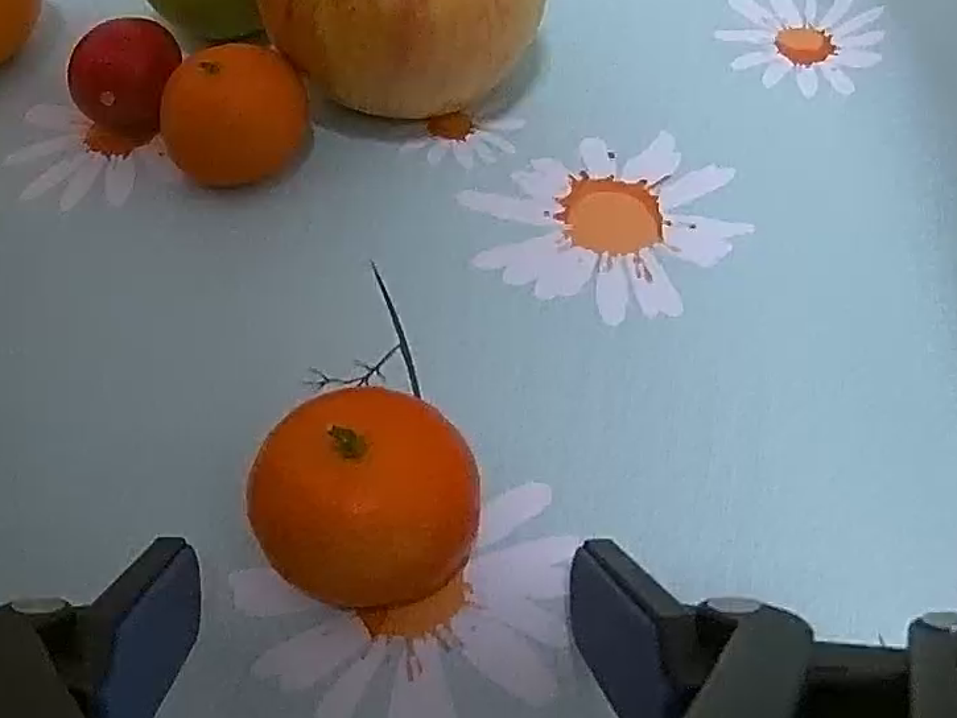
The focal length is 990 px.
Query: For the longest reach from an image edge to the pale blue daisy cloth near (727, 292), should the arm enter from the right or left edge?
Result: left
Query: If the camera turned away from the pale blue daisy cloth near (727, 292) by mistake, from which edge of the view would the pale blue daisy cloth near (727, 292) leave, left or right?
Result: right
